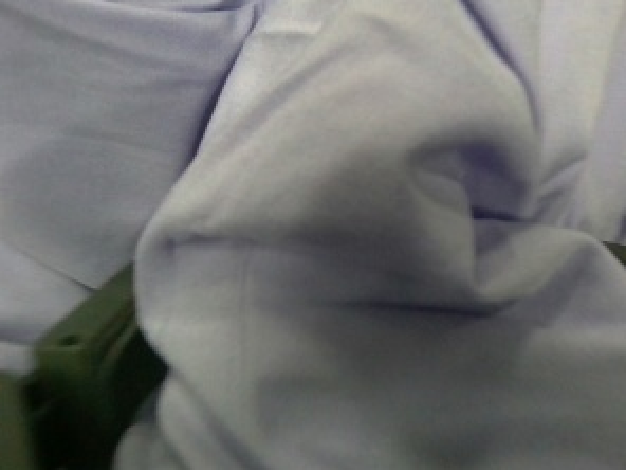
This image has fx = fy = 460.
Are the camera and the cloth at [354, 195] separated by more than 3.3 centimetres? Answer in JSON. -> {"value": true}
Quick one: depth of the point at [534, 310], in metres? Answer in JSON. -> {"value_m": 0.063}
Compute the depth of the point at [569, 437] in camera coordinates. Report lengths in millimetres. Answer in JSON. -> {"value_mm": 58}
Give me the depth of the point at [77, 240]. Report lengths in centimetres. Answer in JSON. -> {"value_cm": 11.1}
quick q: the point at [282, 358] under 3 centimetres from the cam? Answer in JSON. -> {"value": false}
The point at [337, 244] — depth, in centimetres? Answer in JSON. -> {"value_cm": 6.7}
